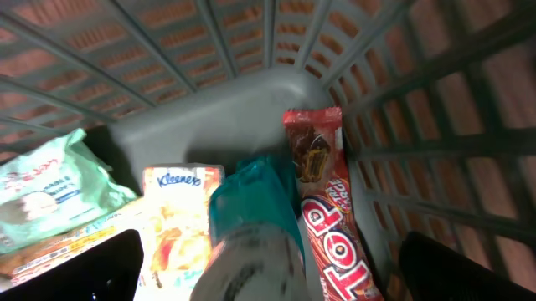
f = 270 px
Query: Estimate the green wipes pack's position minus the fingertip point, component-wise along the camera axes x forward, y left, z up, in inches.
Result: (4.3, 6.3, 0.1)
